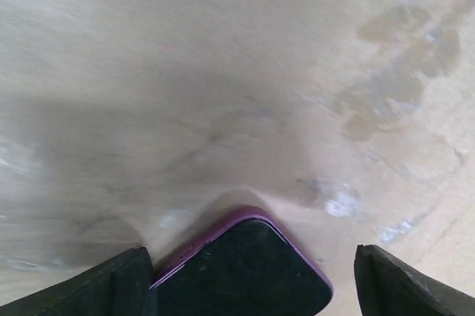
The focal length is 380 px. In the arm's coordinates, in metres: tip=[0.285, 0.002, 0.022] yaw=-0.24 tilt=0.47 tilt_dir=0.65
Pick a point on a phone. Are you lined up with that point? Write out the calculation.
Phone: pixel (238, 284)
Going straight down, the gripper lands at: (249, 244)
Gap right in the image: about -0.006 m
Gap up in the image: about -0.019 m
Image right, in the arm's axes = (cos(yaw), sin(yaw)) = (cos(-0.24), sin(-0.24)) = (0.971, -0.238)
Image up, in the arm's axes = (-sin(yaw), cos(yaw)) = (0.238, 0.971)
Move = gap right * image right + gap up * image up = -0.006 * (0.971, -0.238) + (-0.019) * (0.238, 0.971) = (-0.010, -0.017) m
Goal = tip + move = (0.285, 0.002) + (-0.010, -0.017) = (0.275, -0.015) m
Distance to move = sqrt((-0.010)^2 + (-0.017)^2) = 0.01972 m
Lined up (within 0.02 m)? 0.01972 < 0.02, so yes
